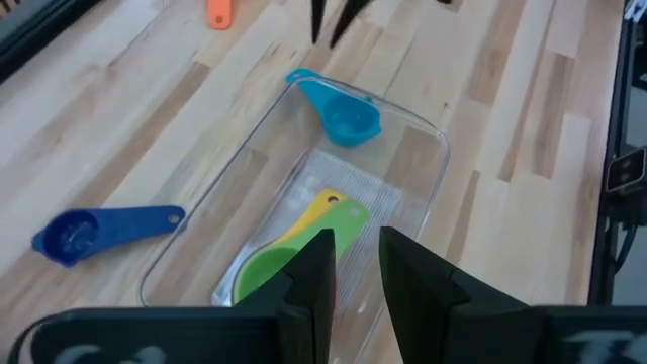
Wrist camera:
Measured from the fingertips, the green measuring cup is 0.179 m away.
